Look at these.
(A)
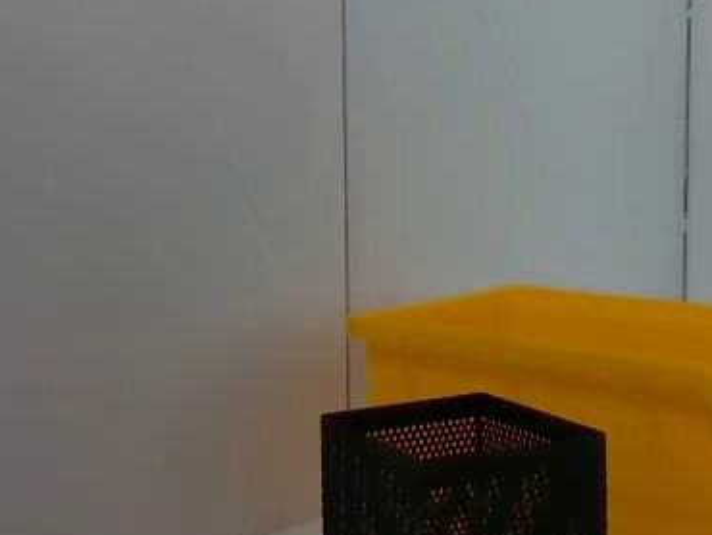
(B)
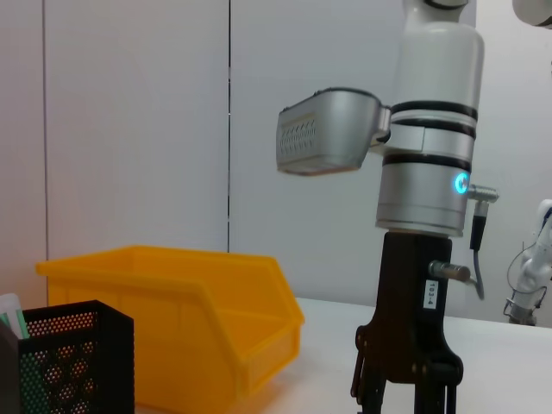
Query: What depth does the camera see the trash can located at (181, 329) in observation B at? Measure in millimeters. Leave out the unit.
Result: 432
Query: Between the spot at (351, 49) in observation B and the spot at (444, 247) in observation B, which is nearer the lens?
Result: spot at (444, 247) in observation B
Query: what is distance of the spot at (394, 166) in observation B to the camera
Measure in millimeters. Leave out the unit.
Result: 329
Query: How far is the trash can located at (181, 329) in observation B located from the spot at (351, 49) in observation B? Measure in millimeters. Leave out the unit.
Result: 572
